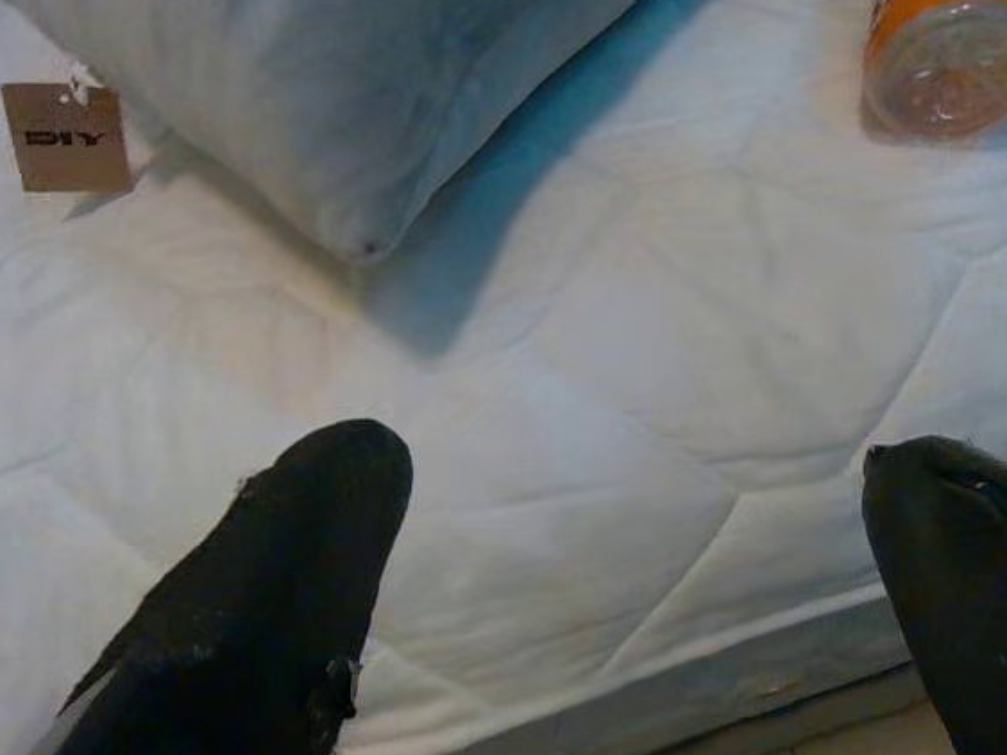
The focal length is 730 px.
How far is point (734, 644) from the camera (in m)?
0.278
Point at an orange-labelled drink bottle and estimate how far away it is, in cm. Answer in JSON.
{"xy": [956, 54], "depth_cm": 23.6}
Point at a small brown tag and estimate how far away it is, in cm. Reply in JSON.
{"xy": [67, 142], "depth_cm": 31.4}
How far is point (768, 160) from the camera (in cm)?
27.2
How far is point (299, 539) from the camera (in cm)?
7.0
